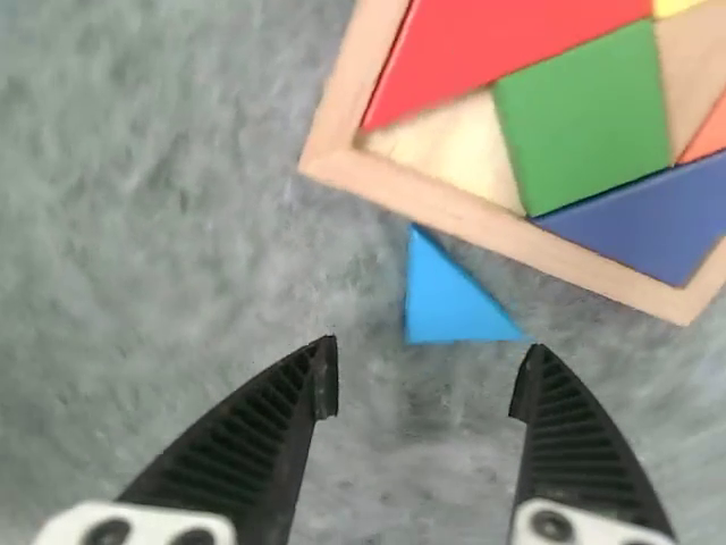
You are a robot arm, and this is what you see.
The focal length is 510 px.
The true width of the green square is 37 mm.
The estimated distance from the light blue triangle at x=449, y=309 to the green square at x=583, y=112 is 61 mm.
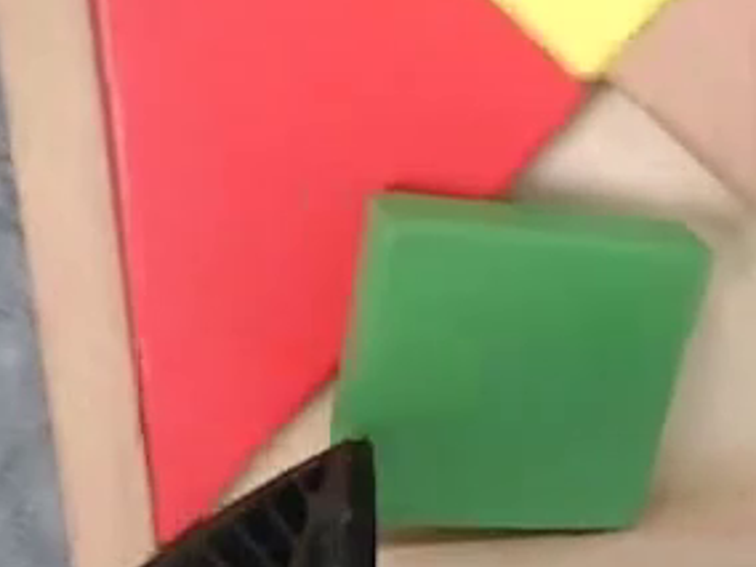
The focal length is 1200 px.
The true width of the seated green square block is 36 mm.
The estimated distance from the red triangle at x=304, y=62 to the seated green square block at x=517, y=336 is 37 mm.
